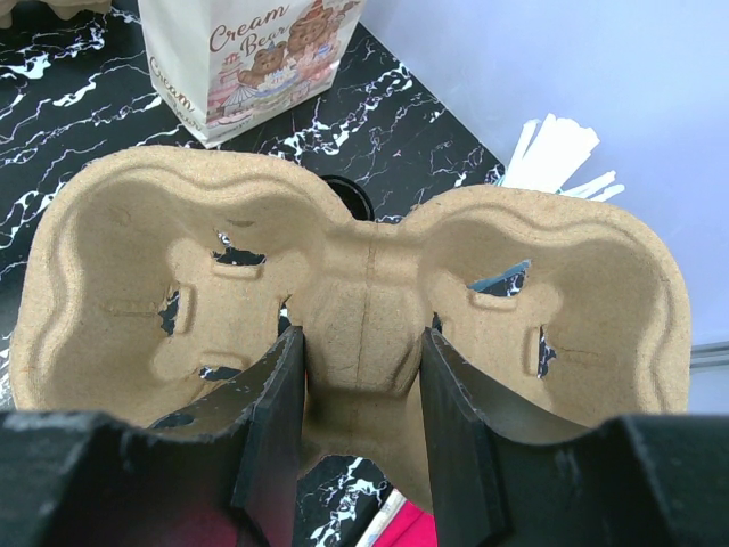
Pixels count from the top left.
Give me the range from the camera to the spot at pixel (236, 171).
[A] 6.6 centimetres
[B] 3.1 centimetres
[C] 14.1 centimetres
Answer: [C]
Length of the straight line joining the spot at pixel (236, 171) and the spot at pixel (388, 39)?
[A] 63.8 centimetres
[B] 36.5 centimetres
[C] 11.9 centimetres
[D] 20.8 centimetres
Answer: [A]
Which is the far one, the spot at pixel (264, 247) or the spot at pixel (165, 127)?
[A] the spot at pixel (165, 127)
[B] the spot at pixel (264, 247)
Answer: [A]
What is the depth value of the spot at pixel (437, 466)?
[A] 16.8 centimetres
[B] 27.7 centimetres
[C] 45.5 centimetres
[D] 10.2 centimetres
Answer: [D]
